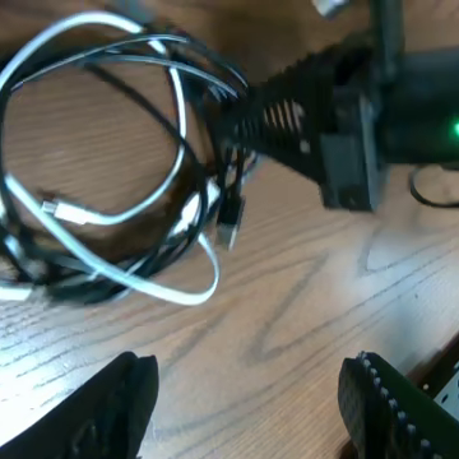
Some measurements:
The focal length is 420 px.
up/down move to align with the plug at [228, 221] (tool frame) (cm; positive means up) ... -4
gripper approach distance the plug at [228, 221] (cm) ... 18
